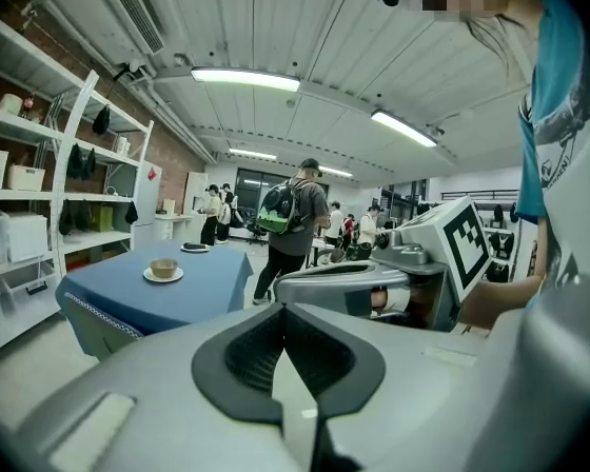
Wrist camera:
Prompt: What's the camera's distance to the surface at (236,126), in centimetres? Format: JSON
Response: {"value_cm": 281.4}

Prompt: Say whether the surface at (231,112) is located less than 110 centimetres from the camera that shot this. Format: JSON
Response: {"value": false}

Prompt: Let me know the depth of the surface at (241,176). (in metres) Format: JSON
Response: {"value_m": 4.627}

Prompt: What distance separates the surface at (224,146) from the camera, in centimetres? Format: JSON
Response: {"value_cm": 381.0}

